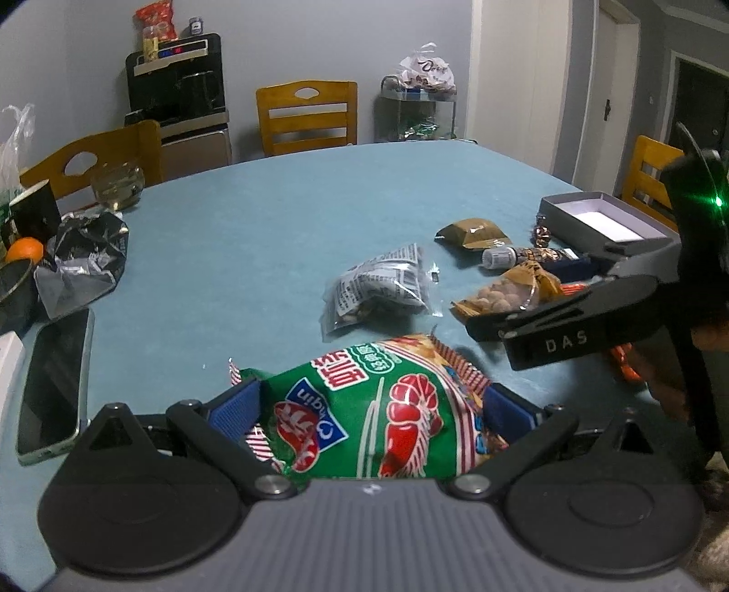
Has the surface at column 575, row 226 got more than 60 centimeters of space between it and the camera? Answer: no
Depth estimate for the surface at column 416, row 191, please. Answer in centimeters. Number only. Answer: 48.8
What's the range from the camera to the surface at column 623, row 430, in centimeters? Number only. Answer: 6.8
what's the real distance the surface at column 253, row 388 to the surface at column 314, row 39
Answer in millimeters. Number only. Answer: 1625
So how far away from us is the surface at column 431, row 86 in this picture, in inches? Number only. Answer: 50.3
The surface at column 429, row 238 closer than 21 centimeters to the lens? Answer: no
